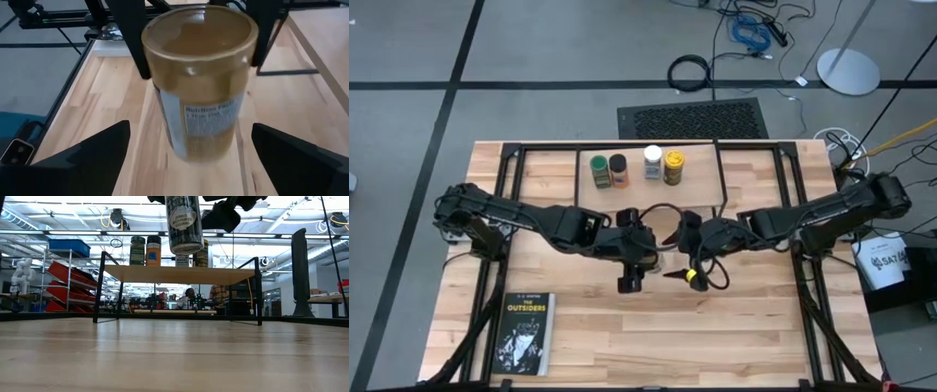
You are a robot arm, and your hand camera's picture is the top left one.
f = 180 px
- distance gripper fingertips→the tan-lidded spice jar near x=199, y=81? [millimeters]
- 41 millimeters
